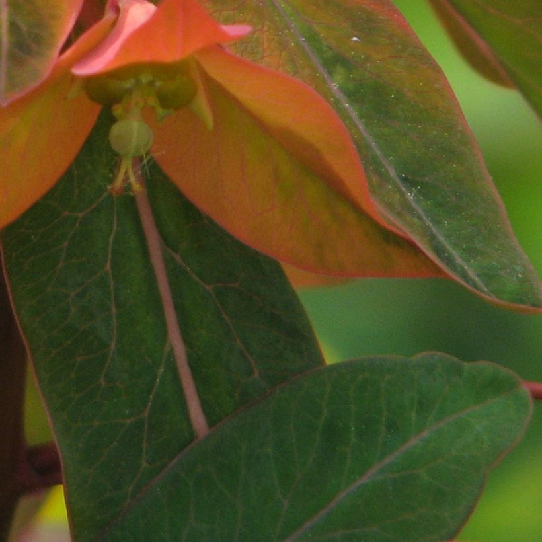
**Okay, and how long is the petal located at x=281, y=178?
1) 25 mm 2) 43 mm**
1

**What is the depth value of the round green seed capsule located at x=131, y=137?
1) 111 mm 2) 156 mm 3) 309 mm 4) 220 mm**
1

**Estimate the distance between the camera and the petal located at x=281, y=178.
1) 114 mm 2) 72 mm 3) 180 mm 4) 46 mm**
1

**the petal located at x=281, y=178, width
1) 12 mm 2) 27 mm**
1

